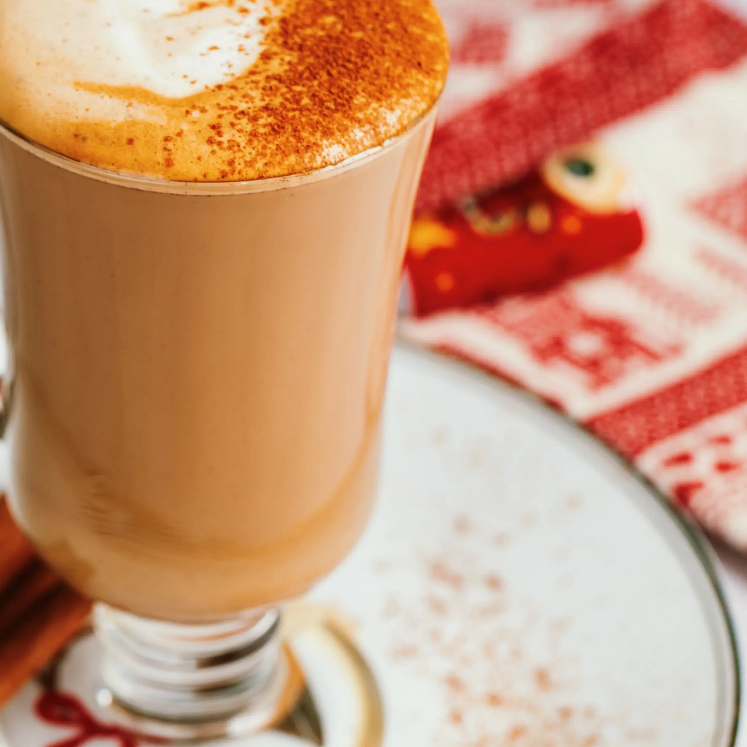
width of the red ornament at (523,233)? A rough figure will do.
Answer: 1 inch
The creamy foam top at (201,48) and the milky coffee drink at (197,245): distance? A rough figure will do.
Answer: 1 inch
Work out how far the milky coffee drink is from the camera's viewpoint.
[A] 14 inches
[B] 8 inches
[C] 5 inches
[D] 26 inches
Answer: A
